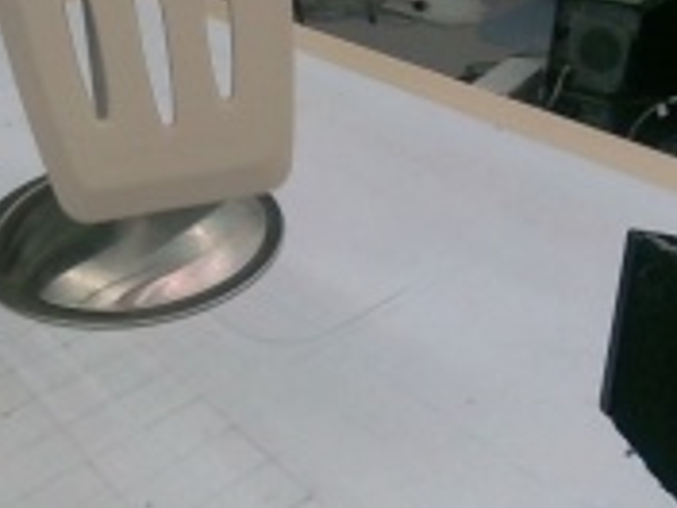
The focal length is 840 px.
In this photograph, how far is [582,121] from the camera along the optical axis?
1715 mm

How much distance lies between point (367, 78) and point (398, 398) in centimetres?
29.4

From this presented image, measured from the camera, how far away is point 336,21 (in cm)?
252.9

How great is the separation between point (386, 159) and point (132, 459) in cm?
23.9

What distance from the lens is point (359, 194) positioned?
42.6 cm

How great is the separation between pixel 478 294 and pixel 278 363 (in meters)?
0.094

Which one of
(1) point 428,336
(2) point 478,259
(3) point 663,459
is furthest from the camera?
(2) point 478,259

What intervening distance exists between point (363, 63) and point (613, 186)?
218 millimetres

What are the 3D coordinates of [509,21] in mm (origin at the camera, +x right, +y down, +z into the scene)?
(486, -678, 2537)

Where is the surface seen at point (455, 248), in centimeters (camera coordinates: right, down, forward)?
(5.1, -0.3, 38.9)

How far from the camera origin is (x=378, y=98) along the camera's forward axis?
526mm

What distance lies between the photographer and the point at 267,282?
360 mm

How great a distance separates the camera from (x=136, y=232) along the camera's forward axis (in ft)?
1.245

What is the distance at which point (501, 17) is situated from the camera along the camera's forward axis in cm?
257.8

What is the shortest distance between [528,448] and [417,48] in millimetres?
2165

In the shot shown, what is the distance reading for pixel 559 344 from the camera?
336mm

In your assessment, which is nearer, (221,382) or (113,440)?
(113,440)

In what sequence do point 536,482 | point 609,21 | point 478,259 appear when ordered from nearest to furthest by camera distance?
point 536,482 < point 478,259 < point 609,21

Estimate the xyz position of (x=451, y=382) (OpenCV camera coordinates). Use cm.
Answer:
(4.0, 4.7, 31.4)

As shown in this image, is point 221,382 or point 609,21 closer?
point 221,382

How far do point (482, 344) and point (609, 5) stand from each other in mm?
1419

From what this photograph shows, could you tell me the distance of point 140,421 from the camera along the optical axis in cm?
28.7

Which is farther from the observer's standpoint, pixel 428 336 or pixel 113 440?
pixel 428 336
